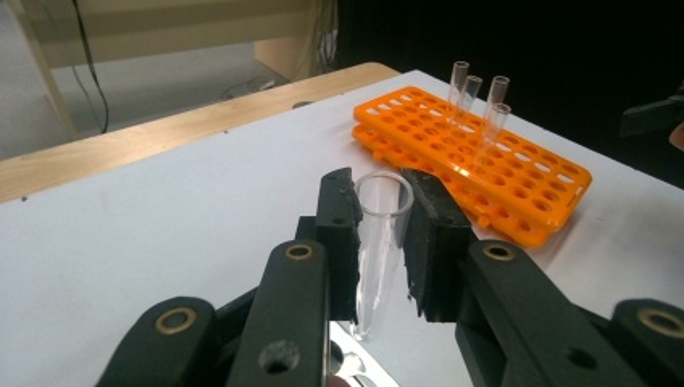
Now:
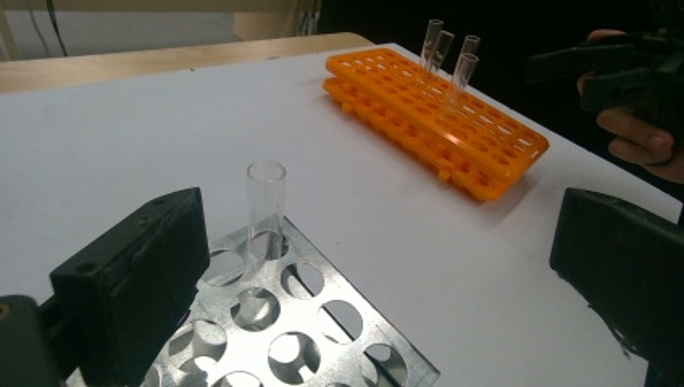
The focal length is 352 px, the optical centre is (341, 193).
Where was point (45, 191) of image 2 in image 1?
[109, 284]
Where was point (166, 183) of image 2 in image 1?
[214, 262]
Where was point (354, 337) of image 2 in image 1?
out of view
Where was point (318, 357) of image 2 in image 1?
out of view
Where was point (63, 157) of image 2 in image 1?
[120, 245]
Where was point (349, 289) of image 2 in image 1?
out of view
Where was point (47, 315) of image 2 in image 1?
on the gripper
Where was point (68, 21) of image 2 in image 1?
[105, 67]
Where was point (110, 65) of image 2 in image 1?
[150, 134]
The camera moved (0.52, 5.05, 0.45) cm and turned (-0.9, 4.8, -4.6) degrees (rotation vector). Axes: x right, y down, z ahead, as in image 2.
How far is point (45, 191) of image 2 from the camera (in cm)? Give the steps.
Match in image 1: (109, 284)
Lens distortion: small
Corrected for the turn = (109, 284) rotated by (0.9, -4.8, 4.6) degrees = (58, 262)
Parallax in y = 262 - 191 = 71 px
Pixels from centre = 262 - 193 = 69 px
Depth = (focal length * move down - pixels from centre * move ahead) / parallax = (352 * 5.05 - 69 * 0.45) / 71 = (1777.6 - 31.05) / 71 = 1746.55 / 71 = 24.6 cm
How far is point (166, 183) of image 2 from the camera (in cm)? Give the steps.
Match in image 1: (214, 262)
Lens distortion: small
Corrected for the turn = (214, 262) rotated by (0.9, -4.8, 4.6) degrees = (175, 247)
Parallax in y = 247 - 183 = 64 px
Pixels from centre = 247 - 193 = 54 px
Depth = (focal length * move down - pixels from centre * move ahead) / parallax = (352 * 5.05 - 54 * 0.45) / 64 = (1777.6 - 24.3) / 64 = 1753.3 / 64 = 27.4 cm
